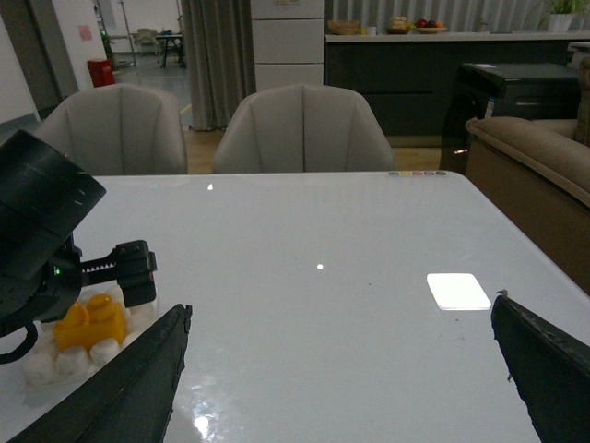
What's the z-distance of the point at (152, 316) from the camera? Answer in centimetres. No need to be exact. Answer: The depth is 43 cm.
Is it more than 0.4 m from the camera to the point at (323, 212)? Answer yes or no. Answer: Yes.
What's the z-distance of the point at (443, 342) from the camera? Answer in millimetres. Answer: Around 425 mm.
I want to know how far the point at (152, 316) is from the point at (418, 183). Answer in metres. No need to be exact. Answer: 0.64 m
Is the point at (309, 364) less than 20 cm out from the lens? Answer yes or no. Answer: No.
